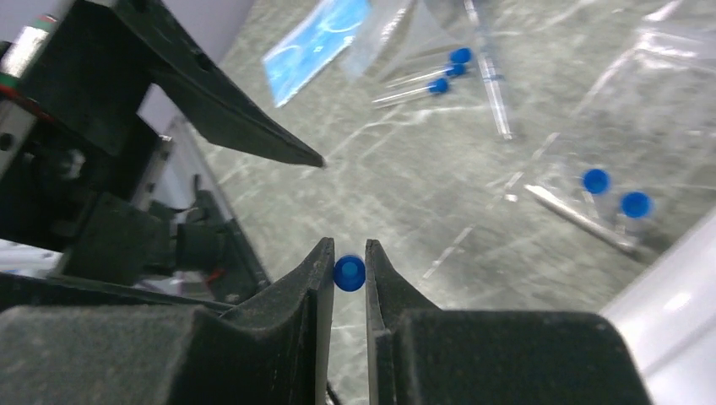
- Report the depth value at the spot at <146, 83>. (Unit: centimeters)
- About 16.4 cm
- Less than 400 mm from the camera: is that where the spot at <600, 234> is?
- Yep
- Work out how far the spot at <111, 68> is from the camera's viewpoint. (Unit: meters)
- About 0.146 m
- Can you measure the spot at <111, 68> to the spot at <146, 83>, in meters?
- About 0.019 m
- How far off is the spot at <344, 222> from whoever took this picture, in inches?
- About 15.6 in
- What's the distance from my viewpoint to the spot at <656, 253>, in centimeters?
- About 23.8 cm
